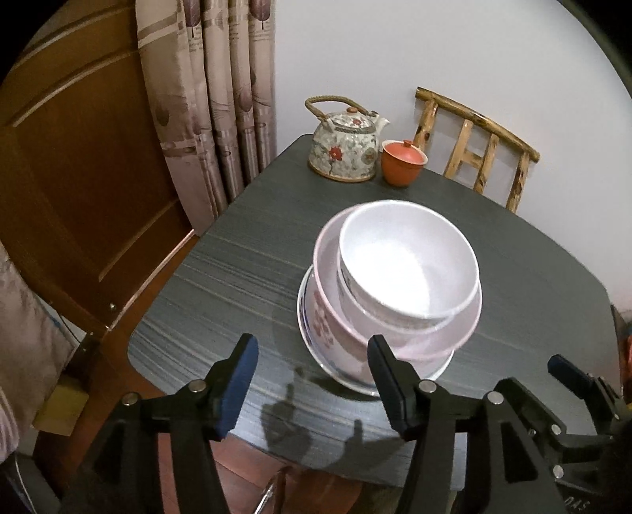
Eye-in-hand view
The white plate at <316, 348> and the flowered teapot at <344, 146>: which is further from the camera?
the flowered teapot
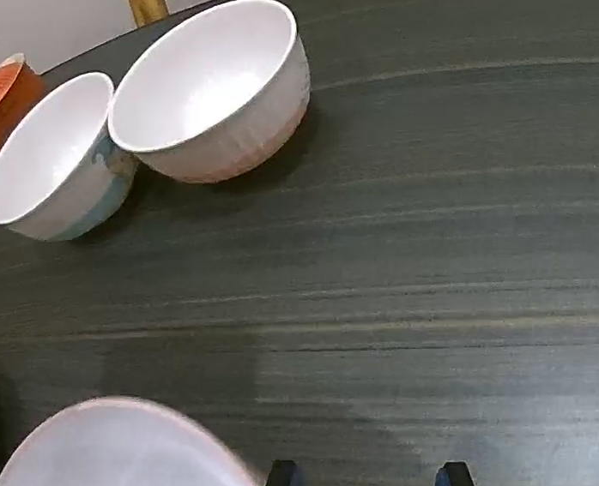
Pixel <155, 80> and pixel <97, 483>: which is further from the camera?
pixel <155, 80>
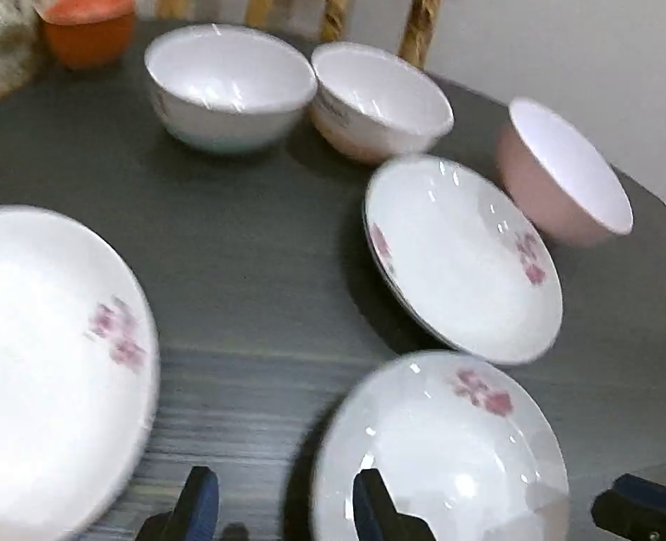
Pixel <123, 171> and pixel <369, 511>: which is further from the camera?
pixel <123, 171>
